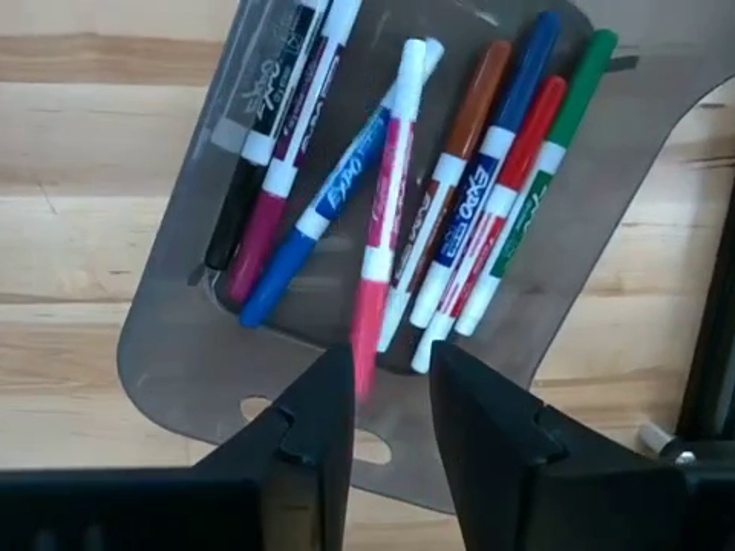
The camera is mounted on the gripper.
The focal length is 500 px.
Input: From the camera, how far is the dark bin at column 179, row 368? Reply in plain English.
Output: Estimated at 22.5 cm.
Input: Identify the one closer to the camera: point column 481, row 495 or point column 32, row 155. Reply in plain English.
Output: Point column 481, row 495 is in front.
Input: In this picture, how far from the camera is point column 679, row 158? Reply in plain English.
Output: Around 22.8 cm.
Input: What's the depth of point column 591, row 155 in this frame? Reply in plain English.
Output: Its depth is about 22.1 cm.
